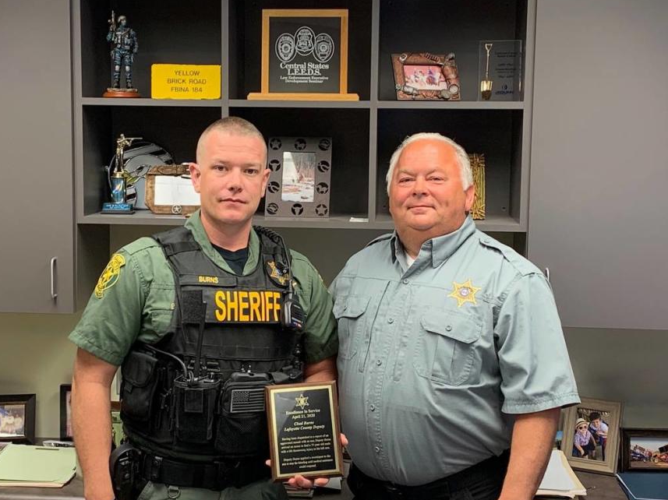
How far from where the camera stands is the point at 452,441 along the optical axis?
1712 mm

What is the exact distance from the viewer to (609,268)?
2081mm

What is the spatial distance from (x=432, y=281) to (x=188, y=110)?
1196 millimetres

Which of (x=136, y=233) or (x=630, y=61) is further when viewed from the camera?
(x=136, y=233)

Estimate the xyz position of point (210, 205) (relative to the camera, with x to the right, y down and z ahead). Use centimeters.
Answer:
(-31, -11, 176)

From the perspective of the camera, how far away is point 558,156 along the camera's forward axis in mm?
2070

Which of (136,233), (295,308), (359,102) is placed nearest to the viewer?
(295,308)

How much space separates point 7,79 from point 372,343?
53.0 inches

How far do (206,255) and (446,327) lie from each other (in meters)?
0.62

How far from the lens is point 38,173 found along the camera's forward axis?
2.13 metres

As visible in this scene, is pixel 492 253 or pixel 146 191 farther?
pixel 146 191

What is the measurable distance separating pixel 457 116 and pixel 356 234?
542 mm

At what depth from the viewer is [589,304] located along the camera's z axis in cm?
209

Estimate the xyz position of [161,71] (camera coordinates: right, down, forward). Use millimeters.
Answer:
(-544, -565, 2232)

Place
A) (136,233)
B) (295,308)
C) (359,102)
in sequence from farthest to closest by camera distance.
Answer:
1. (136,233)
2. (359,102)
3. (295,308)

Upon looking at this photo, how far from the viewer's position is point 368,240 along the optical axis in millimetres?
2552

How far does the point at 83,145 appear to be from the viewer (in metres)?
2.16

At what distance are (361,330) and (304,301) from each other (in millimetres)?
170

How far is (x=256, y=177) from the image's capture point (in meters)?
1.79

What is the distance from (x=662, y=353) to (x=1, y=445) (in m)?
2.31

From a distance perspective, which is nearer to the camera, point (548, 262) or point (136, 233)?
point (548, 262)

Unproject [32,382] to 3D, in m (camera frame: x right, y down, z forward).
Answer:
(-1.13, 0.49, 2.64)

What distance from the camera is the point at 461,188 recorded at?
185 cm
